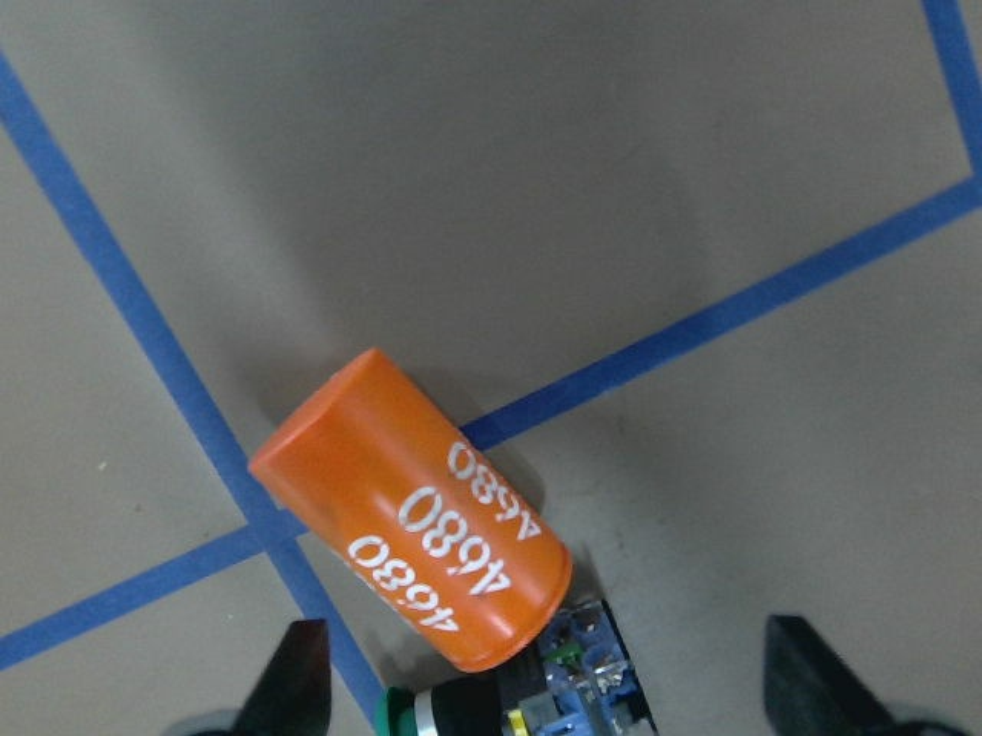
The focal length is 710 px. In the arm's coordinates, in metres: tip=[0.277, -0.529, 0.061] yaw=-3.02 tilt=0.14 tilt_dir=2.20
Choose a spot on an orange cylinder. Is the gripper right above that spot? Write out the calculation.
Orange cylinder: pixel (373, 468)
Where the gripper would land: (538, 578)
Offset right in the picture ≈ -0.039 m
Offset up in the picture ≈ 0.032 m
Picture right, in the arm's axes = (cos(yaw), sin(yaw)) = (cos(-3.02), sin(-3.02)) = (-0.993, -0.121)
Picture up, in the arm's axes = (-sin(yaw), cos(yaw)) = (0.121, -0.993)
Move = offset right × picture right + offset up × picture up = -0.039 × (-0.993, -0.121) + 0.032 × (0.121, -0.993) = (0.043, -0.027) m
New position = tip + move = (0.277, -0.529) + (0.043, -0.027) = (0.320, -0.556) m
Length of the move = √(0.043² + (-0.027)²) = 0.051 m
Lined up (within 0.02 m)? 0.051 ≥ 0.02, so no
